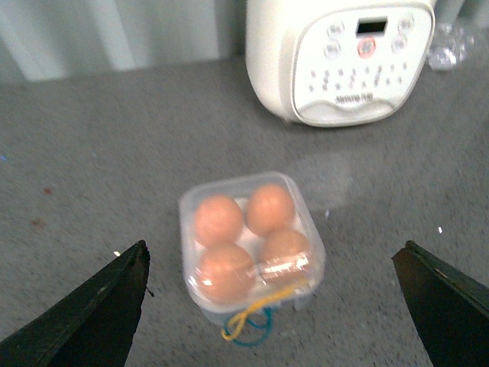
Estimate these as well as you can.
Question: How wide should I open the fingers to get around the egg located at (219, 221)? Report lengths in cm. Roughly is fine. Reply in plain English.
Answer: The true width of the egg located at (219, 221) is 4 cm.

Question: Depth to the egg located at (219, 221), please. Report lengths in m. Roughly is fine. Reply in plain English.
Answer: The range from the camera to the egg located at (219, 221) is 0.22 m.

